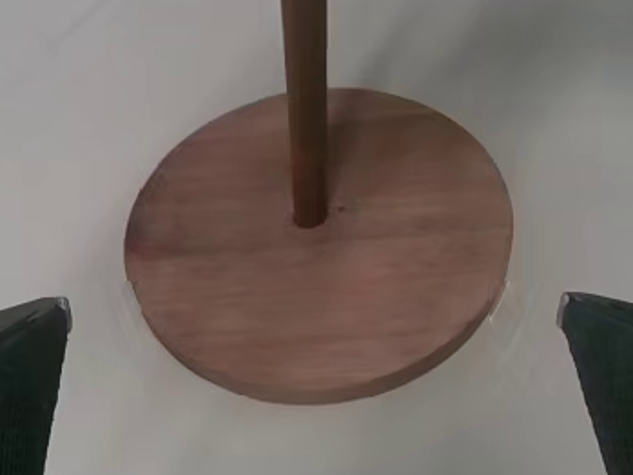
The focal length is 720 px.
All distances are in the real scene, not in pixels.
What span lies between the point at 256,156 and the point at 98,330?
8.9 centimetres

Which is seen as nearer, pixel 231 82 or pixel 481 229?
pixel 481 229

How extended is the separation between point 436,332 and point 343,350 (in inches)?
1.11

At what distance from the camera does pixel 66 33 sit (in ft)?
1.192

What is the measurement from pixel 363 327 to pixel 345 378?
0.018m

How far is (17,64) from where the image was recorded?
0.352m

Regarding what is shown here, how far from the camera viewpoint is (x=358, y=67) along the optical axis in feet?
1.029

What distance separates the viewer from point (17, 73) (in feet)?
1.134

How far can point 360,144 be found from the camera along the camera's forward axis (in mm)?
273

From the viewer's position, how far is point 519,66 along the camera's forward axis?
0.302 m

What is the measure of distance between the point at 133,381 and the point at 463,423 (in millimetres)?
103

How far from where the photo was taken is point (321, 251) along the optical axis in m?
0.243

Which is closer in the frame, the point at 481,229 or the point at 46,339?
the point at 46,339

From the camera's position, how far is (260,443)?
21.0 centimetres

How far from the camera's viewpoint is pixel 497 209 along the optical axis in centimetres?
24.6

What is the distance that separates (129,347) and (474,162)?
13.7 cm

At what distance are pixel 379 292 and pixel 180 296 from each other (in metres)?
0.066

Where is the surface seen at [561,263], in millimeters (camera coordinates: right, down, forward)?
(80, 9, 240)

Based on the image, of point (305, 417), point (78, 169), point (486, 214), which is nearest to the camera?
point (305, 417)

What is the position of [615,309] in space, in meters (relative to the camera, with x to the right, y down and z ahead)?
(0.038, 0.009, 0.094)

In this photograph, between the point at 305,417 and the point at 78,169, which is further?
the point at 78,169

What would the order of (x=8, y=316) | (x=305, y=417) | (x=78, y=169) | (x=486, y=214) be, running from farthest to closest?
(x=78, y=169), (x=486, y=214), (x=305, y=417), (x=8, y=316)

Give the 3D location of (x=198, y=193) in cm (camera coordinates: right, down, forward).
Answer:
(-4.4, -1.7, 26.7)
